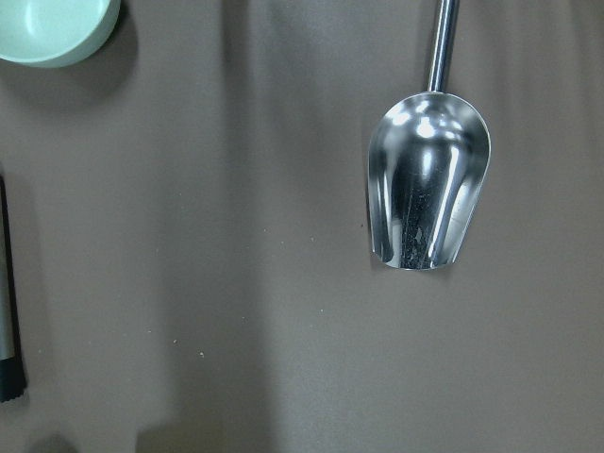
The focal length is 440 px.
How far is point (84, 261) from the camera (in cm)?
39.2
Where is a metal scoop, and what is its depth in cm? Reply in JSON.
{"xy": [430, 143], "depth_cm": 35.5}
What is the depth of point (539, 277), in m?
0.379
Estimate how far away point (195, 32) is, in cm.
39.5
